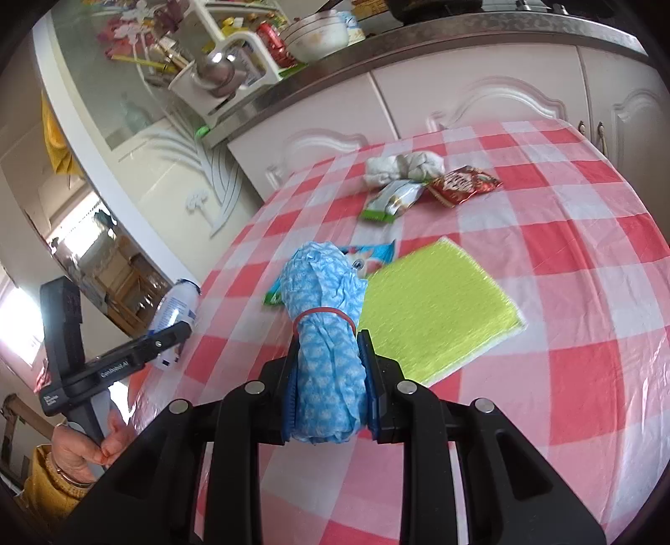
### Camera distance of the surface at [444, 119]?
approx. 0.37 meters

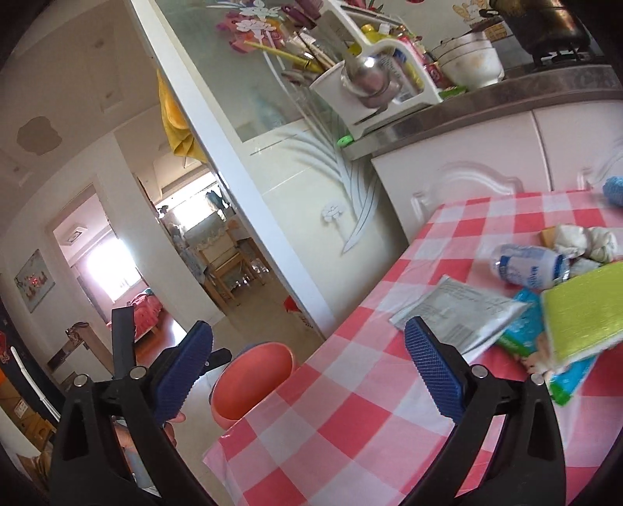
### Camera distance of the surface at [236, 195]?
approx. 0.44 meters

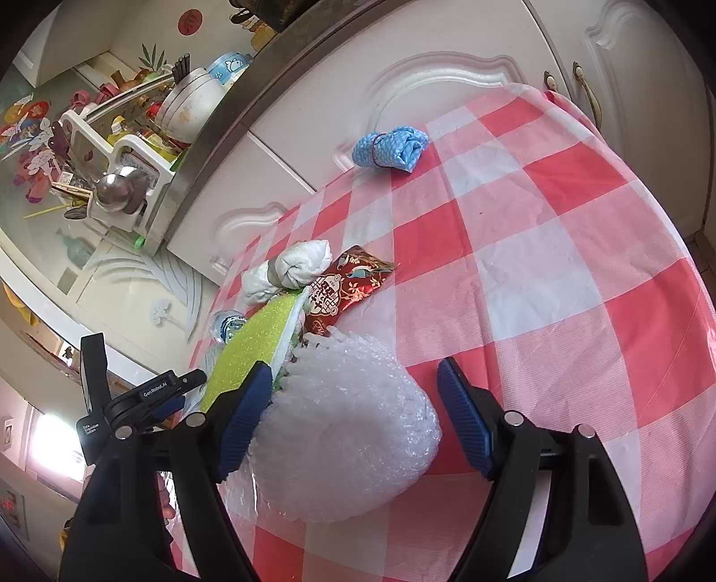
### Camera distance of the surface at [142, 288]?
approx. 0.55 meters

